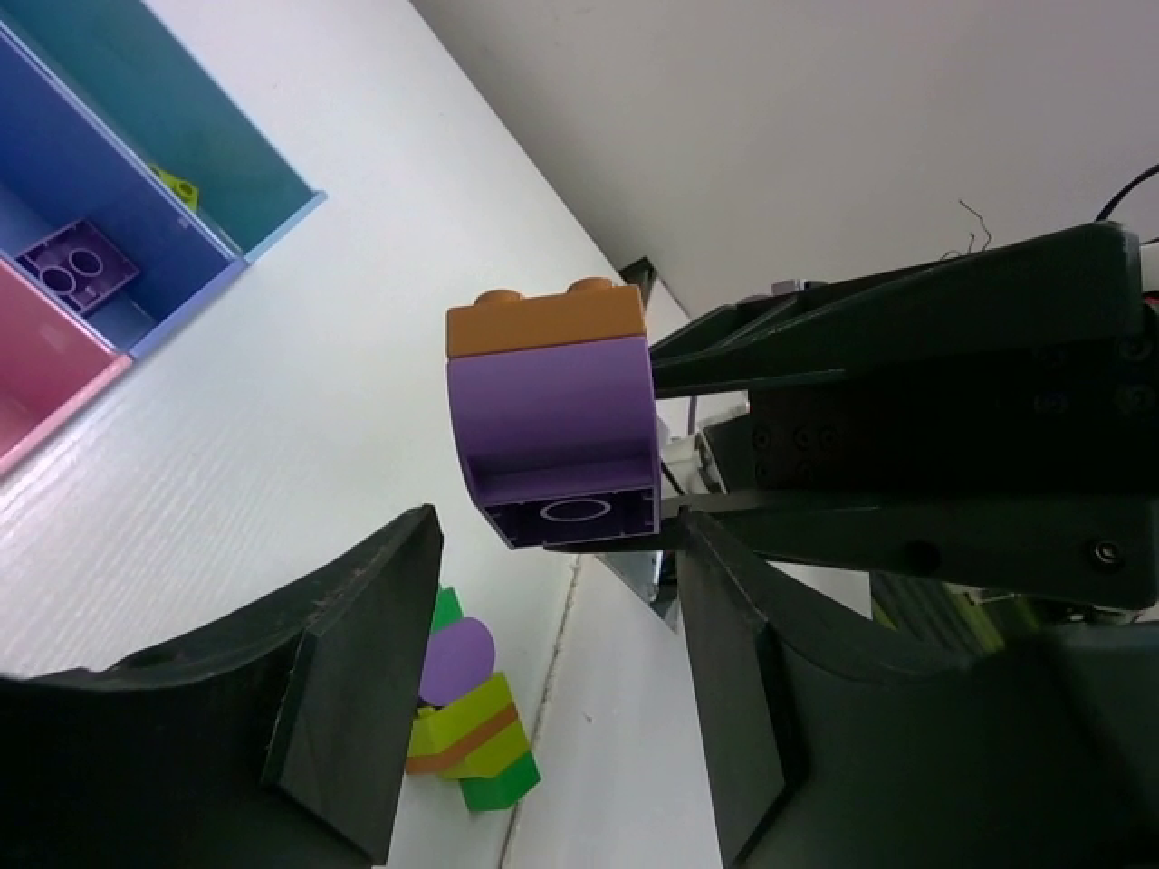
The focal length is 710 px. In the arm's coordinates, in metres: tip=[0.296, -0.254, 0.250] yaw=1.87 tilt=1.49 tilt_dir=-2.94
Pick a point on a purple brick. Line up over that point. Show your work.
Purple brick: pixel (78, 267)
Going straight down, the gripper lands at: (554, 523)
Gap right in the picture: about -0.082 m
Gap up in the picture: about 0.170 m
Picture right, in the arm's axes = (cos(yaw), sin(yaw)) = (cos(1.87), sin(1.87)) = (-0.295, 0.956)
Picture up, in the arm's axes = (-sin(yaw), cos(yaw)) = (-0.956, -0.295)
Move = gap right * picture right + gap up * picture up = -0.082 * (-0.295, 0.956) + 0.170 * (-0.956, -0.295) = (-0.138, -0.129) m
New position = tip + move = (0.296, -0.254) + (-0.138, -0.129) = (0.158, -0.383) m
Length of the move = sqrt((-0.138)^2 + (-0.129)^2) = 0.189 m
Lined up to begin with (within 0.02 m)? 0.189 >= 0.02, so no
